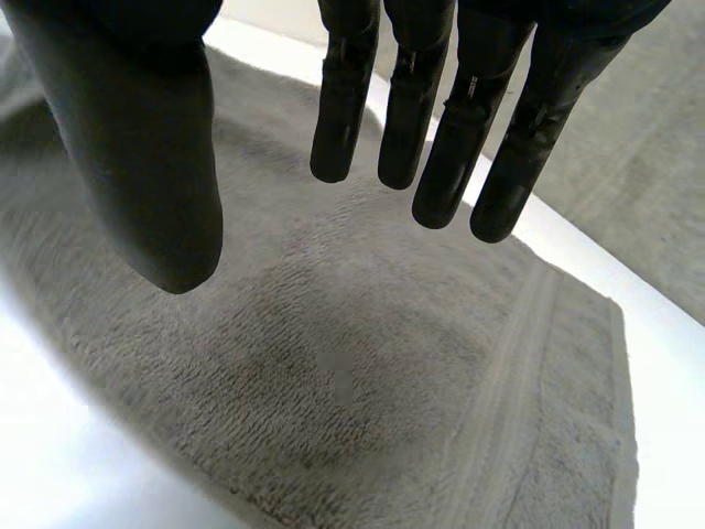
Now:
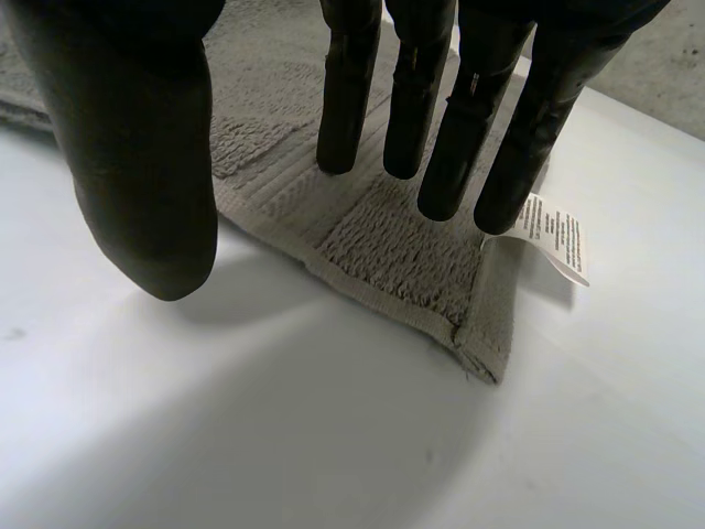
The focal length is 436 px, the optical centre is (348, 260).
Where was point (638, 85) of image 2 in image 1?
[695, 293]
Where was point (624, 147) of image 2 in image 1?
[684, 377]
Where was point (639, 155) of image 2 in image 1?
[700, 391]
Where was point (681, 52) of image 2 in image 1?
out of view
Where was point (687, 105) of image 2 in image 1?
out of view
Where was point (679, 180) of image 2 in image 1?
out of view
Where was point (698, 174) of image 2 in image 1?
out of view
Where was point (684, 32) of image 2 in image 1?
out of view
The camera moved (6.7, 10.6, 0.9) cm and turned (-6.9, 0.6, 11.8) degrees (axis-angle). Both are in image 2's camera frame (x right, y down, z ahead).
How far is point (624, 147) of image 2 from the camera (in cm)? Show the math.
Same point in image 1: (684, 377)
Lens distortion: small
Without the rotation = (684, 377) rotated by (6.9, -0.6, -11.8) degrees = (683, 254)
Parallax in y = 254 - 147 = 107 px
Pixels from centre = 254 - 260 = -6 px
Depth = (focal length * move down - pixels from centre * move ahead) / parallax = (436 * 10.6 - (-6) * 0.9) / 107 = (4621.6 - (-5.4)) / 107 = 4627 / 107 = 43.2 cm
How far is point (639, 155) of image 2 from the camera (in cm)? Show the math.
Same point in image 1: (700, 391)
Lens distortion: small
Without the rotation = (700, 391) rotated by (6.9, -0.6, -11.8) degrees = (700, 264)
Parallax in y = 264 - 155 = 109 px
Pixels from centre = 264 - 260 = 4 px
Depth = (focal length * move down - pixels from centre * move ahead) / parallax = (436 * 10.6 - 4 * 0.9) / 109 = (4621.6 - 3.6) / 109 = 4618 / 109 = 42.4 cm
